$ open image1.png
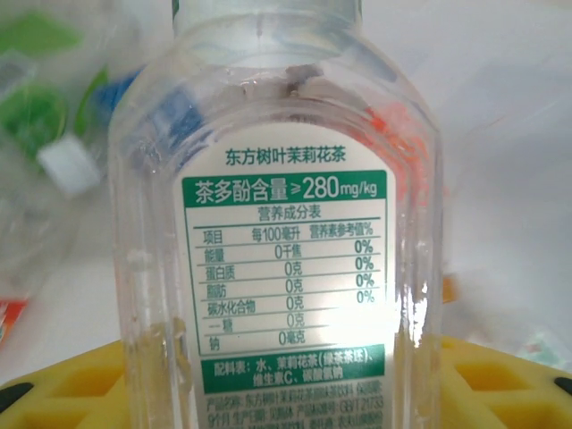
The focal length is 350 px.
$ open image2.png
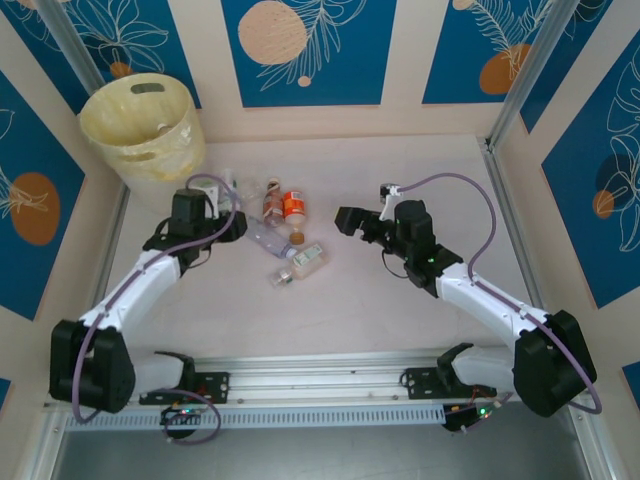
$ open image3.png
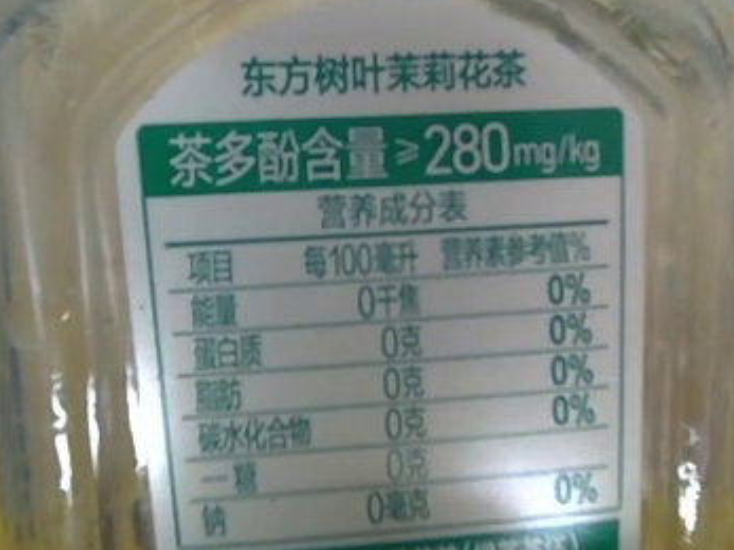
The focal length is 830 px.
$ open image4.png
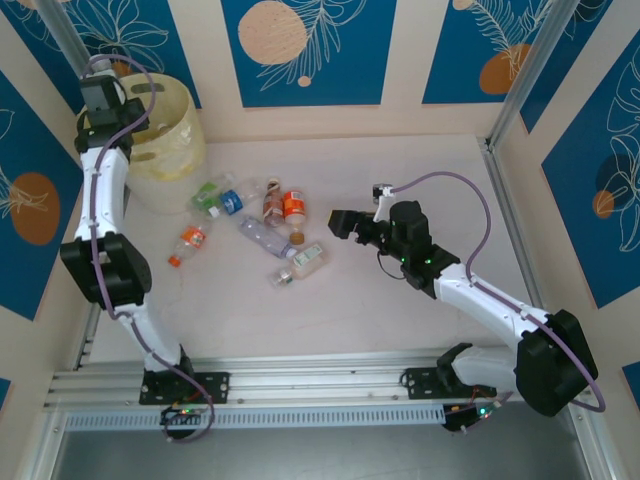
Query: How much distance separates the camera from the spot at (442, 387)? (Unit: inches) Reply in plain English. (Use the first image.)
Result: The depth is 2.5 inches.
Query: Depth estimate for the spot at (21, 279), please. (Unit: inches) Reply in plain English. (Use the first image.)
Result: Looks like 8.1 inches.
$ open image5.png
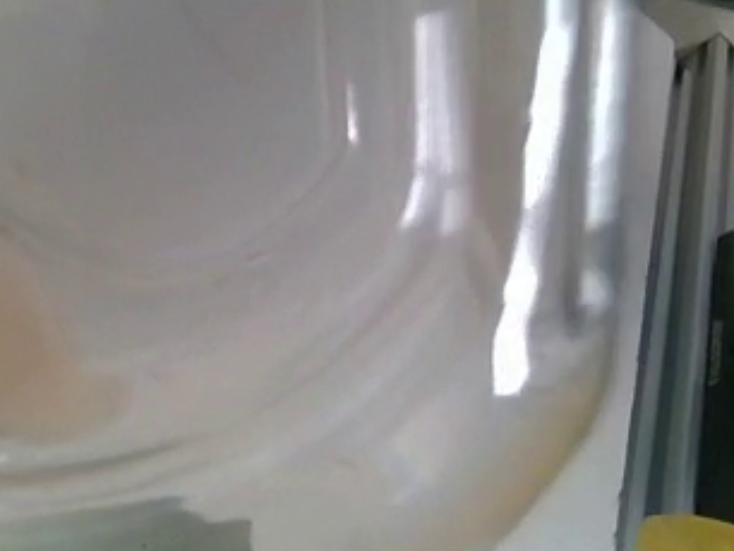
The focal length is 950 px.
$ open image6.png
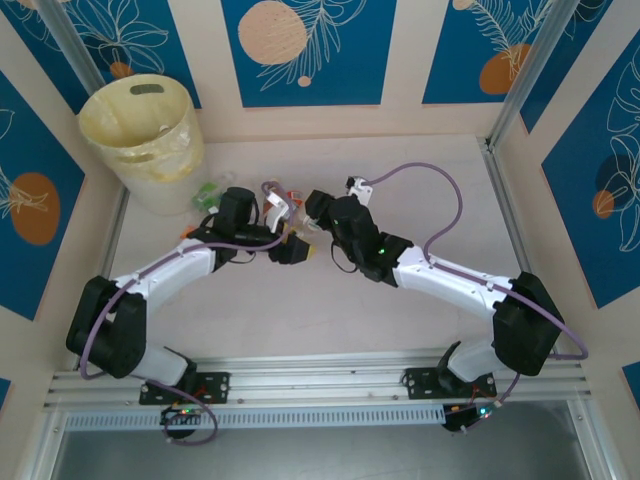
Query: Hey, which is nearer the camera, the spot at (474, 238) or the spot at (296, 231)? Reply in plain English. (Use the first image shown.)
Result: The spot at (296, 231) is in front.
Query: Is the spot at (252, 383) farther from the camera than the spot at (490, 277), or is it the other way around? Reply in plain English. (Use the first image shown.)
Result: The spot at (490, 277), it's more distant.
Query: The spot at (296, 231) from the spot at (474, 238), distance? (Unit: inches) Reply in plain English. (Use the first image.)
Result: Somewhere around 12.6 inches.
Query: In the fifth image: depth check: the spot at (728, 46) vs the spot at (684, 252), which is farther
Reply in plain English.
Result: It's the spot at (728, 46).
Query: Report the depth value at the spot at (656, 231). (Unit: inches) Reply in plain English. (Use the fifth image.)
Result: About 20.1 inches.
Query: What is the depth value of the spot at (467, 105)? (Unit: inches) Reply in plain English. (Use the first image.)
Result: 15.0 inches, roughly.
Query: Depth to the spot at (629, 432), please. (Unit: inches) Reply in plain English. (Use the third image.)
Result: Estimated at 2.1 inches.
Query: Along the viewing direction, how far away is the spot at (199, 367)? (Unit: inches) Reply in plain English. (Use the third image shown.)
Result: I'd estimate 2.0 inches.
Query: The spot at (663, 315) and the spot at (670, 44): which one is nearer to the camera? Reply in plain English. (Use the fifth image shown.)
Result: The spot at (663, 315), by the look of it.
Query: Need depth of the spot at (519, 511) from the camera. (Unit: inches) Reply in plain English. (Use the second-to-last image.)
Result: 14.3 inches or so.
